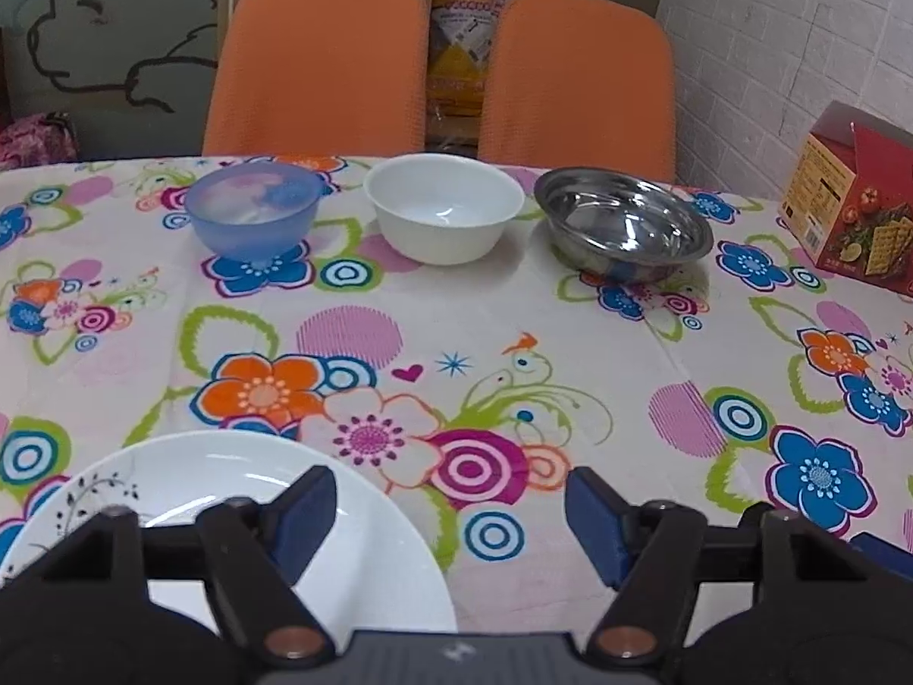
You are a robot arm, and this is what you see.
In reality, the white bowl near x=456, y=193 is 10.5 centimetres wide.
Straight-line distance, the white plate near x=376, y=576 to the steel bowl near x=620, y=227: 35.4 centimetres.
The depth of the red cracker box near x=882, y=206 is 44.4 centimetres.
